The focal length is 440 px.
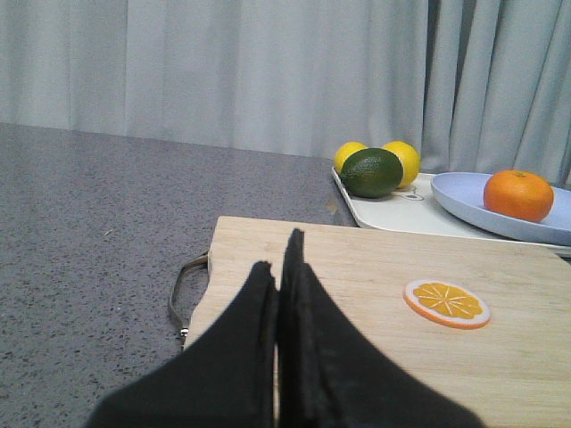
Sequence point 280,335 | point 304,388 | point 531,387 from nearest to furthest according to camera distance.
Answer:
point 304,388
point 280,335
point 531,387

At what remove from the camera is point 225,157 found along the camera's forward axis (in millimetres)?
721

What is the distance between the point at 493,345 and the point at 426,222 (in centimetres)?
25.4

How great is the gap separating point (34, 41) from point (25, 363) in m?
0.63

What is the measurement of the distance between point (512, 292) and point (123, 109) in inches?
25.36

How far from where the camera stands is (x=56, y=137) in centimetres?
71.3

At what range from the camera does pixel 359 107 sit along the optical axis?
0.77 metres

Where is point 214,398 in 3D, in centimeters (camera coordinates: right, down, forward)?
(-1.0, 2.8, 6.0)

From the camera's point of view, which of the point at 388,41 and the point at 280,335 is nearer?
the point at 280,335

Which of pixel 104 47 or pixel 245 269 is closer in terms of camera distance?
pixel 245 269

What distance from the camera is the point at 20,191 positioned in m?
0.47

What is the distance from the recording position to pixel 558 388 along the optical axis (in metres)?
0.24

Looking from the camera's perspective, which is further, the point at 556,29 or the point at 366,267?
the point at 556,29

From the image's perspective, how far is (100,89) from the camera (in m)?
0.73

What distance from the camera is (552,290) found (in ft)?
1.16

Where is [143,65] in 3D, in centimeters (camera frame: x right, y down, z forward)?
(-23.5, -21.2, 72.5)

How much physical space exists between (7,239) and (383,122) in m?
0.61

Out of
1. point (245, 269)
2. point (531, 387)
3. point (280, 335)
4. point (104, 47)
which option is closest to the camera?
point (280, 335)

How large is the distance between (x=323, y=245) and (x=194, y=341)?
310mm

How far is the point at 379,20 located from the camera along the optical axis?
72.9cm

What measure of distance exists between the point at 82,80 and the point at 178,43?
0.17m

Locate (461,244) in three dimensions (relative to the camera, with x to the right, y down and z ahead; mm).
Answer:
(171, 49, 429)

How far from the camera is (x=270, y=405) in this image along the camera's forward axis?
7.3cm
